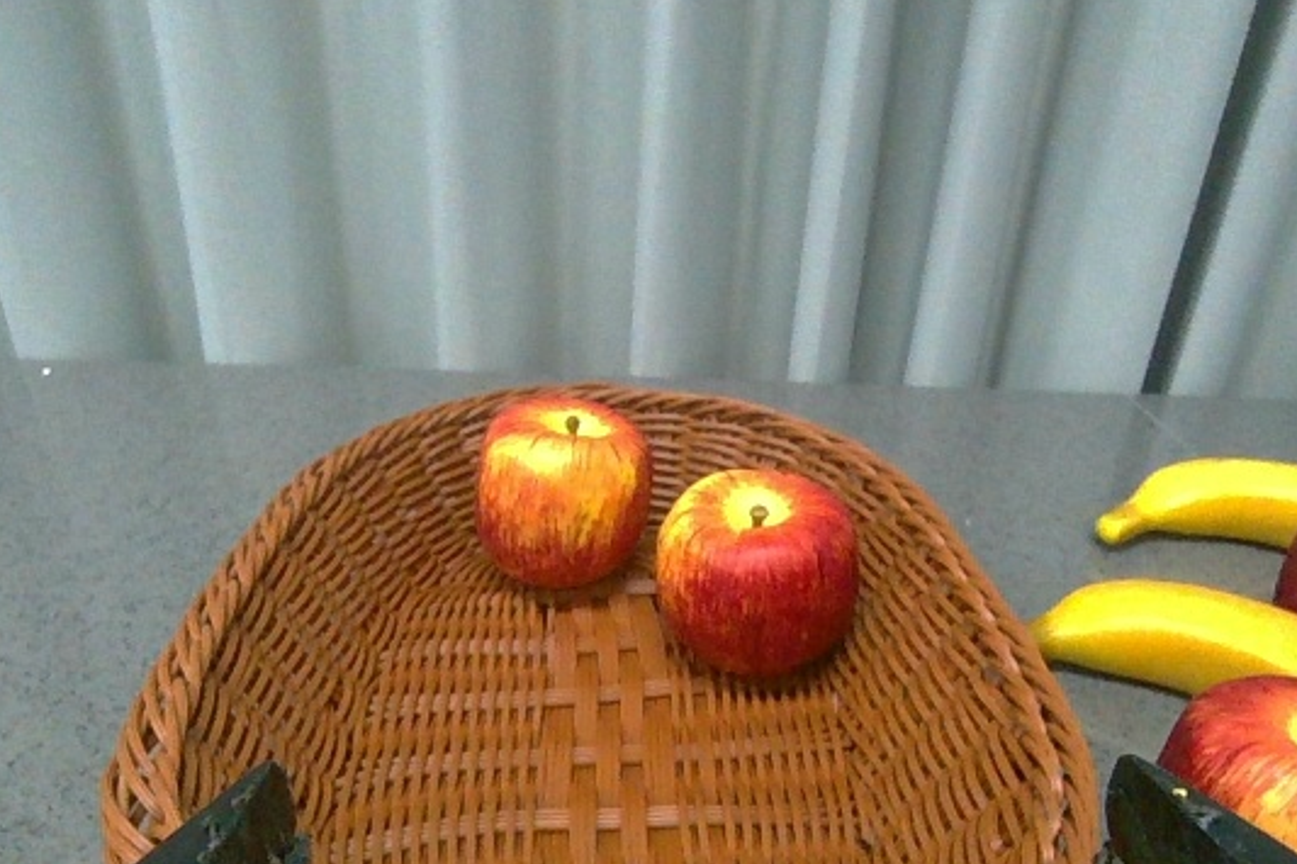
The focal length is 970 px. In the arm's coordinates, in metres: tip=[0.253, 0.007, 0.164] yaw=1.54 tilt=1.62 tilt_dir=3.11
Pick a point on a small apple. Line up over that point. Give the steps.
Small apple: pixel (1273, 748)
Where the gripper would land: below the image
Offset right in the image ≈ 0.166 m
Offset up in the image ≈ 0.114 m
Image right, in the arm's axes = (cos(yaw), sin(yaw)) = (cos(1.54), sin(1.54)) = (0.031, 1.000)
Image up, in the arm's axes = (-sin(yaw), cos(yaw)) = (-1.000, 0.031)
Move = offset right * image right + offset up * image up = 0.166 * (0.031, 1.000) + 0.114 * (-1.000, 0.031) = (-0.109, 0.170) m
Target = tip + move = (0.253, 0.007) + (-0.109, 0.170) = (0.144, 0.177) m
Length of the move = sqrt((-0.109)^2 + 0.170^2) = 0.202 m
Lined up already (within 0.02 m)? 0.202 >= 0.02, so no
